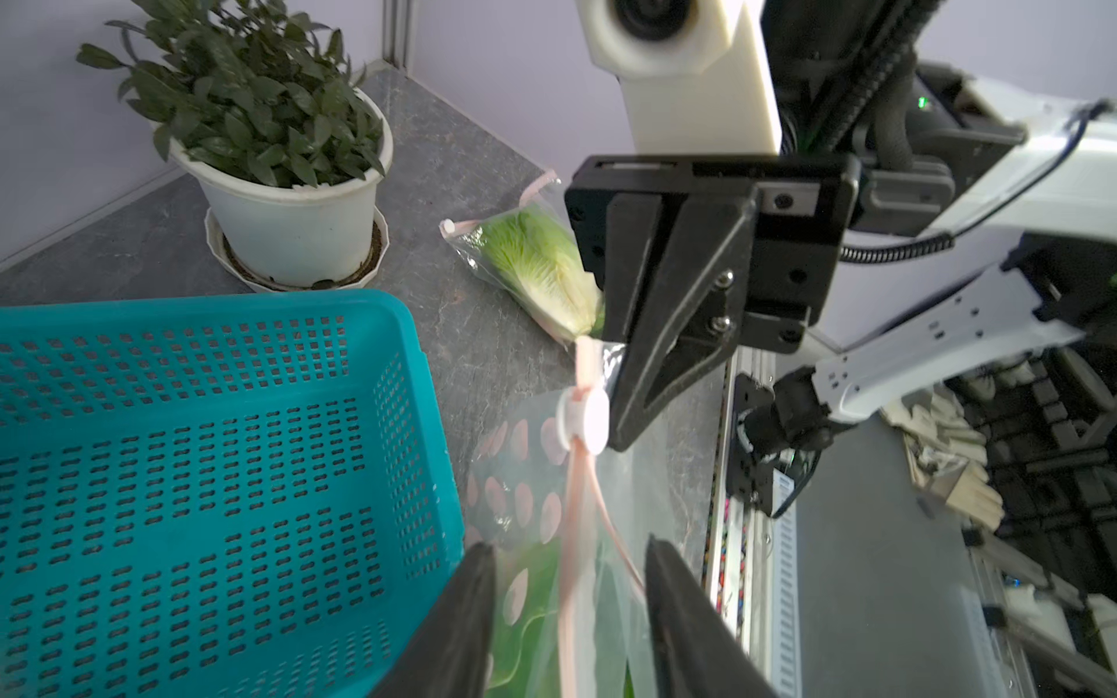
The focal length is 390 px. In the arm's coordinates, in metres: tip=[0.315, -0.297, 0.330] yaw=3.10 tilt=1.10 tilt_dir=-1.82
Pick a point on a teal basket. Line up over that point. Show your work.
Teal basket: at (230, 515)
Spot straight below the gripper: (426, 607)
Offset right in the picture ≈ -0.162 m
Offset up in the picture ≈ 0.056 m
Picture right, in the arm's axes = (cos(yaw), sin(yaw)) = (cos(3.10), sin(3.10)) = (-0.999, 0.042)
Picture up, in the arm's axes = (-sin(yaw), cos(yaw)) = (-0.042, -0.999)
Move = offset right × picture right + offset up × picture up = -0.162 × (-0.999, 0.042) + 0.056 × (-0.042, -0.999) = (0.159, -0.063) m
Target = tip + move = (0.315, -0.297) + (0.159, -0.063) = (0.474, -0.360) m
Distance to move = √(0.159² + (-0.063)²) = 0.171 m
Lined up before moving (within 0.02 m)? 0.171 ≥ 0.02, so no
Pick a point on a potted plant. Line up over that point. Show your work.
Potted plant: at (262, 117)
Spot straight below the gripper: (426, 607)
Offset right in the picture ≈ -0.190 m
Offset up in the picture ≈ 0.281 m
Picture right, in the arm's axes = (cos(yaw), sin(yaw)) = (cos(3.10), sin(3.10)) = (-0.999, 0.042)
Picture up, in the arm's axes = (-sin(yaw), cos(yaw)) = (-0.042, -0.999)
Move = offset right × picture right + offset up × picture up = -0.190 × (-0.999, 0.042) + 0.281 × (-0.042, -0.999) = (0.178, -0.289) m
Target = tip + move = (0.315, -0.297) + (0.178, -0.289) = (0.493, -0.586) m
Distance to move = √(0.178² + (-0.289)²) = 0.339 m
Lined up before moving (within 0.02 m)? 0.339 ≥ 0.02, so no
